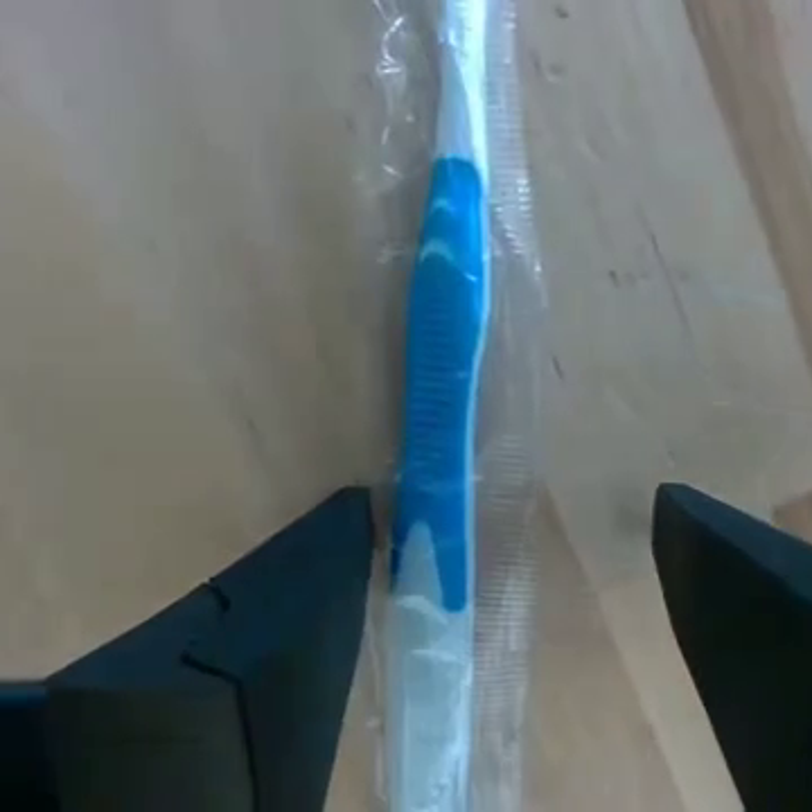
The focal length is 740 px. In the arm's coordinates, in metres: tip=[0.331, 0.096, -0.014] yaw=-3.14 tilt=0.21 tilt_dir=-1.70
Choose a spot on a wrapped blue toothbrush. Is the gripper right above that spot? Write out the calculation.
Wrapped blue toothbrush: pixel (440, 407)
Spot straight below the gripper: (527, 523)
Error right in the picture ≈ -0.013 m
Error up in the picture ≈ 0.019 m
Picture right, in the arm's axes = (cos(yaw), sin(yaw)) = (cos(-3.14), sin(-3.14)) = (-1.000, -0.002)
Picture up, in the arm's axes = (-sin(yaw), cos(yaw)) = (0.002, -1.000)
Move = error right × picture right + error up × picture up = -0.013 × (-1.000, -0.002) + 0.019 × (0.002, -1.000) = (0.013, -0.019) m
Target = tip + move = (0.331, 0.096) + (0.013, -0.019) = (0.344, 0.077) m
Length of the move = √(0.013² + (-0.019)²) = 0.023 m
Lined up (within 0.02 m)? 0.023 ≥ 0.02, so no
